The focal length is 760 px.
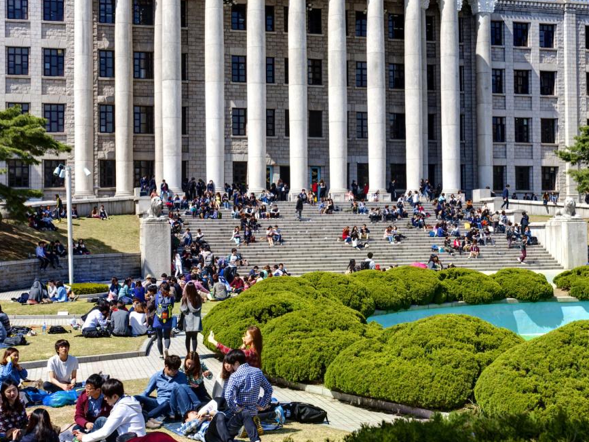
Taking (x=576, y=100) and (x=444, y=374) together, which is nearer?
(x=444, y=374)

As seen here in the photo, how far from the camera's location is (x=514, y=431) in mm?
7661

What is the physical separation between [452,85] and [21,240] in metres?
31.9

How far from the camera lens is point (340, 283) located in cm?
2477

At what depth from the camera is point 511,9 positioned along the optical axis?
61.2 metres

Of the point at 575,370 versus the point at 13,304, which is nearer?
the point at 575,370

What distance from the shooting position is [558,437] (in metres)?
7.40

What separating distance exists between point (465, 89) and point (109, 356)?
47.5 metres

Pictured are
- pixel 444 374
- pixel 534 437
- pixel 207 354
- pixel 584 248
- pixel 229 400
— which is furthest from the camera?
pixel 584 248

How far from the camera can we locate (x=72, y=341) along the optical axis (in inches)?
808

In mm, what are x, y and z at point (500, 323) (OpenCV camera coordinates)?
(7521, 3742, 28005)

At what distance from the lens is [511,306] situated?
28.7 meters

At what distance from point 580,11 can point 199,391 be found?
59.4 metres

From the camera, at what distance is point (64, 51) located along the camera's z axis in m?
53.2

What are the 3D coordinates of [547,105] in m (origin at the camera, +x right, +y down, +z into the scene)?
(20.71, -9.43, 62.59)

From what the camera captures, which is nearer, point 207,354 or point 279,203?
point 207,354

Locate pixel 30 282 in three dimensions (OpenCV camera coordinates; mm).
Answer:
(-11888, 2747, 34227)

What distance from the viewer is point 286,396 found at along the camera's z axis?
14827 millimetres

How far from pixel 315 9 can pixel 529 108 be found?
19.4m

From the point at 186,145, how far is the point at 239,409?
44320 mm

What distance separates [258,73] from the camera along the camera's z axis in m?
49.9

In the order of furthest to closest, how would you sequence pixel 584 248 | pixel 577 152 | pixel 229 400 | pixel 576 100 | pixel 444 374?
pixel 576 100 > pixel 577 152 > pixel 584 248 > pixel 444 374 > pixel 229 400

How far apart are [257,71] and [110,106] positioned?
36.4 feet
